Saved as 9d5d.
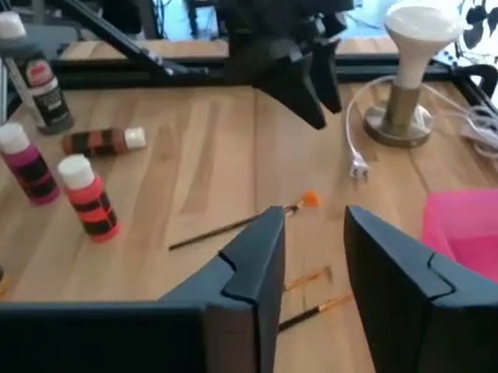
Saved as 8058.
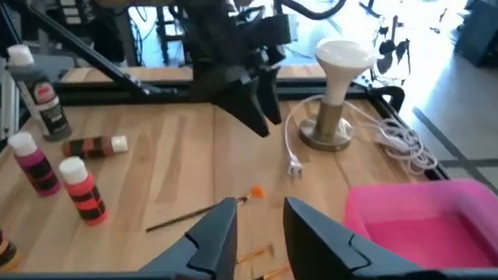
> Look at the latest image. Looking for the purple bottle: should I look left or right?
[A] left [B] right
A
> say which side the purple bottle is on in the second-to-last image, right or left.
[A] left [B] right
A
